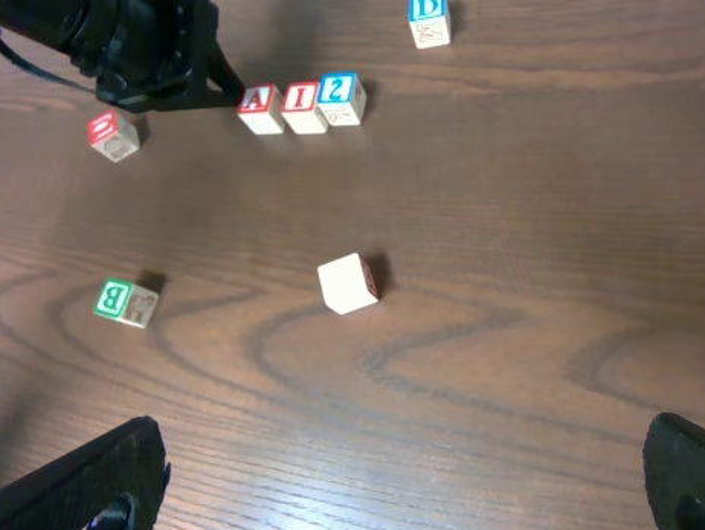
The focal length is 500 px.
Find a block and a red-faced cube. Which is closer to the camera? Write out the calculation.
Block: at (348, 289), depth ≈ 34.0 cm
Red-faced cube: at (260, 106), depth ≈ 41.4 cm
Depths: 34.0 < 41.4
Closer: block
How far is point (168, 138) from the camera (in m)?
0.473
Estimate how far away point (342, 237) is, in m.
0.386
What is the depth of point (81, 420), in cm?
39.5
